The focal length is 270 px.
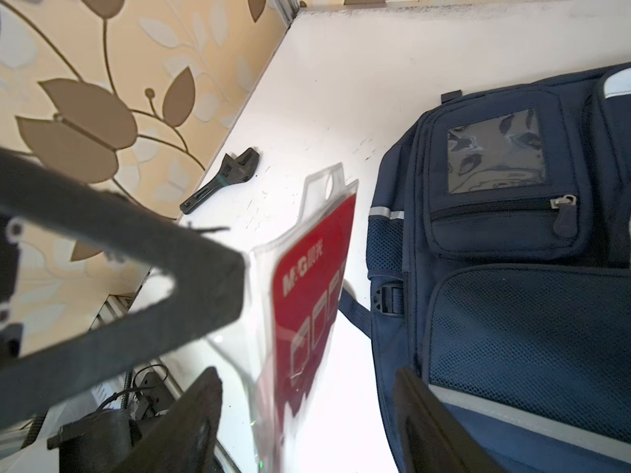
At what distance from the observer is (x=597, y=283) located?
0.611 feet

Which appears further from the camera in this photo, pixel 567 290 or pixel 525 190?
pixel 525 190

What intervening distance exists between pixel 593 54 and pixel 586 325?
0.330m

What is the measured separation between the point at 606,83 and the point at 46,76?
0.667 meters

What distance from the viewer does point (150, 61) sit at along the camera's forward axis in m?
0.455

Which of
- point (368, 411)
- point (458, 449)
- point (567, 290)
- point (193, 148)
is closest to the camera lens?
point (458, 449)

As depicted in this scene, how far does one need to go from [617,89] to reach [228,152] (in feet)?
1.760

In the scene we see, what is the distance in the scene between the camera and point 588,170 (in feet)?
0.748

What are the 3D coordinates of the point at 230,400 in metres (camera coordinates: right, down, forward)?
(-0.119, 0.215, 0.372)

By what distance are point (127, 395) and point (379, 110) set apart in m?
0.590

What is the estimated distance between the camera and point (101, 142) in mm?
442

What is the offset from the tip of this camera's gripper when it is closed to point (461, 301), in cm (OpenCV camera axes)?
(12.1, 0.1, 12.3)

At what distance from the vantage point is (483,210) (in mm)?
246

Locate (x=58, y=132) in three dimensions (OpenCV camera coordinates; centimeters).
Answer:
(-40.1, -15.2, 39.4)

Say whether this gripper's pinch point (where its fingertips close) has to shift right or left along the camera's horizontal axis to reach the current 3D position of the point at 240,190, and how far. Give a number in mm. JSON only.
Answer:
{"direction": "left", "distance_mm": 135}

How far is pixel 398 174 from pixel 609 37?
0.290m

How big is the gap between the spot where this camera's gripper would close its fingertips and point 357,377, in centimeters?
25.1

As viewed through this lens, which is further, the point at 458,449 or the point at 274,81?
the point at 274,81

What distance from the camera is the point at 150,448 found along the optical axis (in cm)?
6.4

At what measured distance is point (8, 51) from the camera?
32.8cm

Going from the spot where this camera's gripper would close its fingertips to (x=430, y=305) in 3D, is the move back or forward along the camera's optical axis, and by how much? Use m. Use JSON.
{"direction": "forward", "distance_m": 0.137}

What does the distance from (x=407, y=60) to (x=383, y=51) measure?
54 millimetres

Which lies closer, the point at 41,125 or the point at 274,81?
the point at 41,125

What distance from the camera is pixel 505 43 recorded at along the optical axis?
1.210 ft

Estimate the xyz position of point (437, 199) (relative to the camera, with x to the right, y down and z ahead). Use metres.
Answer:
(0.125, -0.036, 0.276)

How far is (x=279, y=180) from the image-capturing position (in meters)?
0.455

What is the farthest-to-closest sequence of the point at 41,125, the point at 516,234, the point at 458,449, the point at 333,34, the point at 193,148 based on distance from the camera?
1. the point at 193,148
2. the point at 333,34
3. the point at 41,125
4. the point at 516,234
5. the point at 458,449
